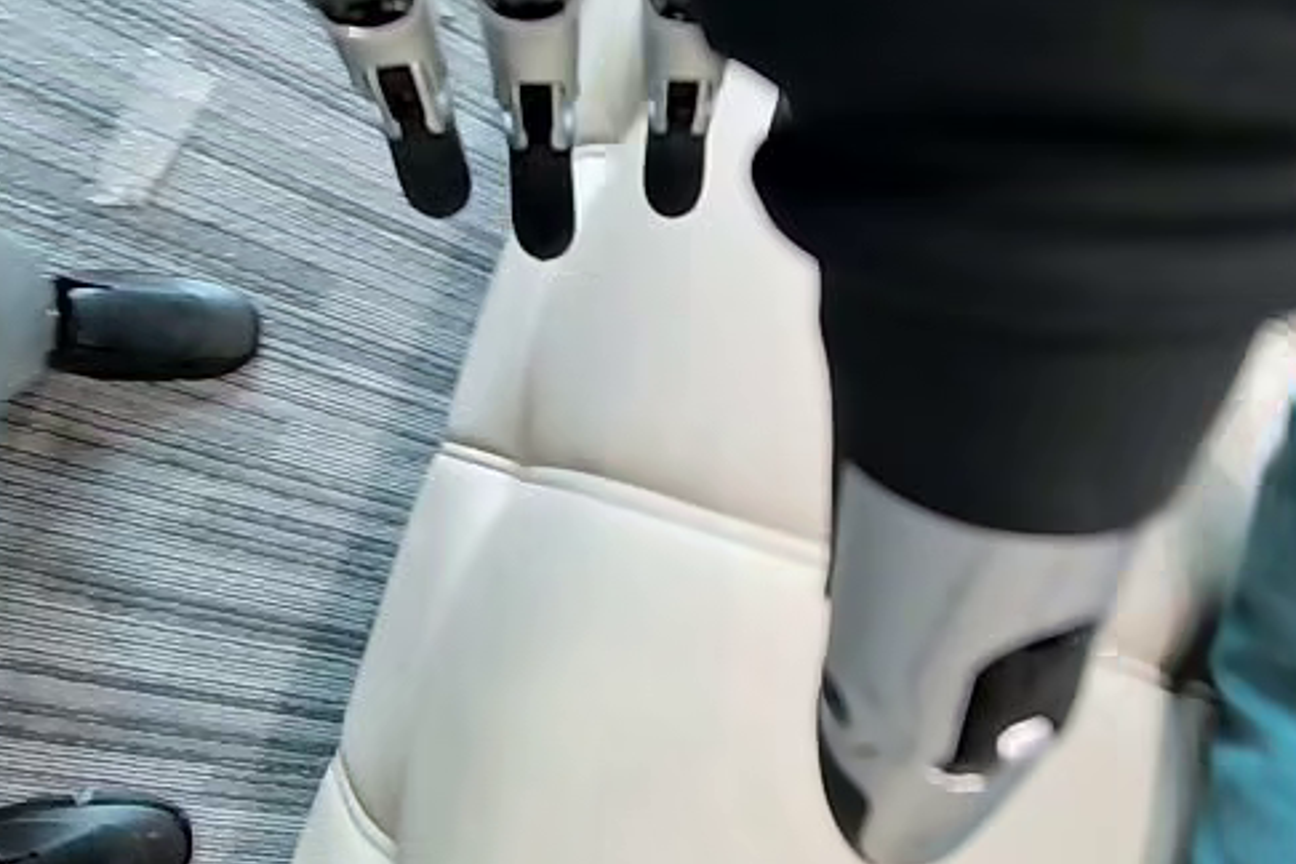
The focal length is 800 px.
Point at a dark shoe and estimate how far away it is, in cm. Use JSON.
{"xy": [121, 324], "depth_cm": 51.8}
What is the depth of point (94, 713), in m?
0.516
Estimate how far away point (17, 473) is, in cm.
50.9
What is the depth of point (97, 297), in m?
0.515
